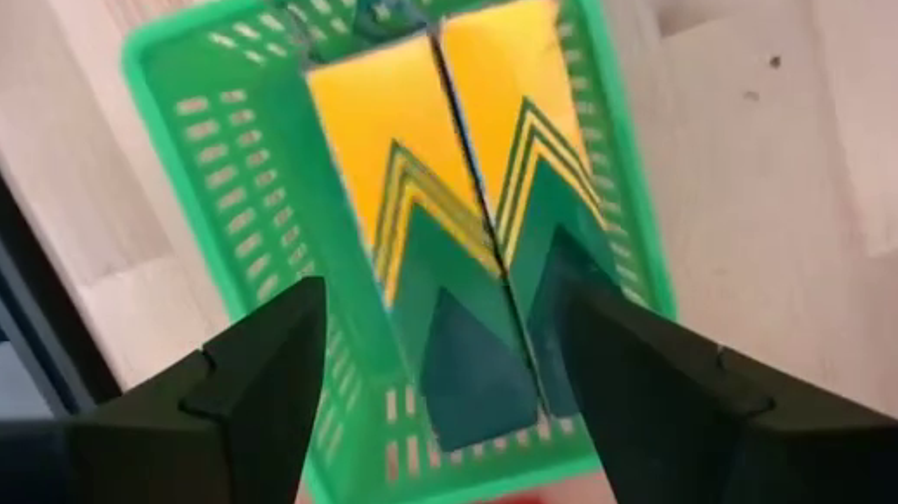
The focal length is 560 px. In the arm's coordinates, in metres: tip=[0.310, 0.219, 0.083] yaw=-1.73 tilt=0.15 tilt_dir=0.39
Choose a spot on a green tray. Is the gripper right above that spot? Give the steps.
Green tray: pixel (234, 174)
Spot straight below the gripper: (449, 283)
Error right in the picture ≈ -0.059 m
Error up in the picture ≈ 0.016 m
Picture right, in the arm's axes = (cos(yaw), sin(yaw)) = (cos(-1.73), sin(-1.73)) = (-0.159, -0.987)
Picture up, in the arm's axes = (-sin(yaw), cos(yaw)) = (0.987, -0.159)
Move = error right × picture right + error up × picture up = -0.059 × (-0.159, -0.987) + 0.016 × (0.987, -0.159) = (0.025, 0.056) m
Target = tip + move = (0.310, 0.219) + (0.025, 0.056) = (0.335, 0.275) m
Length of the move = √(0.025² + 0.056²) = 0.061 m
Lined up (within 0.02 m)? 0.061 ≥ 0.02, so no
